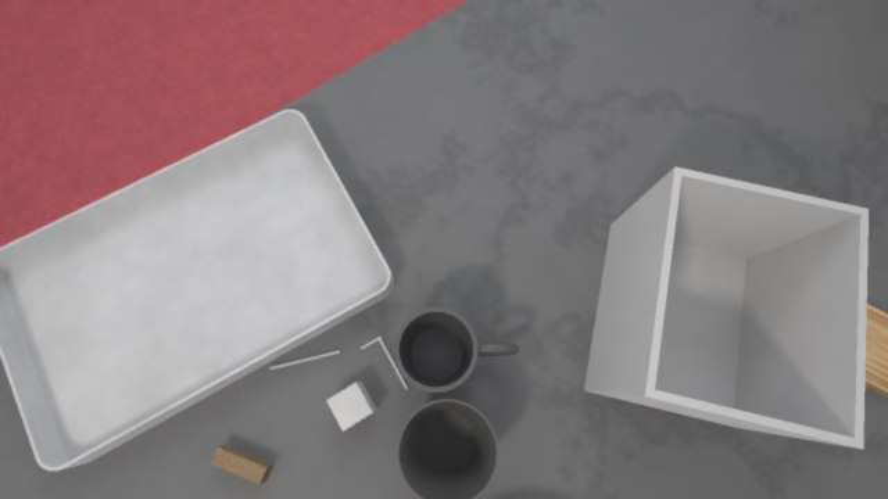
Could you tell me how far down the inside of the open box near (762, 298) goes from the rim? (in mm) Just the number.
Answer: 151
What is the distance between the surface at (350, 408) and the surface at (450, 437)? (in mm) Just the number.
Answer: 105
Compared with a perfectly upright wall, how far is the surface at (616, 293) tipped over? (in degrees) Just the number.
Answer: 0
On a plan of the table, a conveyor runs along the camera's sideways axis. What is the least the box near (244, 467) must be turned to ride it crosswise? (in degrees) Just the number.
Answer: 71
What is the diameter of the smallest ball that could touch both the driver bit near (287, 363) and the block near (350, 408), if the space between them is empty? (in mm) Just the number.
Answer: 35
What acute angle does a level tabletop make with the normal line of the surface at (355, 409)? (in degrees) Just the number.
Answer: 90
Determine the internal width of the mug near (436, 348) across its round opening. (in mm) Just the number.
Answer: 66
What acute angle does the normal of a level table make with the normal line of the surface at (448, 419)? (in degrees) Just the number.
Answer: 1
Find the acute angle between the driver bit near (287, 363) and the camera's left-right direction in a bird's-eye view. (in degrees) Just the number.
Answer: 14
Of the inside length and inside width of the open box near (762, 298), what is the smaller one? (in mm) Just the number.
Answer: 143
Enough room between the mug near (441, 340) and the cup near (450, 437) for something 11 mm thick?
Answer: no
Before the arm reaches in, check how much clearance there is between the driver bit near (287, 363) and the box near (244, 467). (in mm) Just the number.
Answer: 80
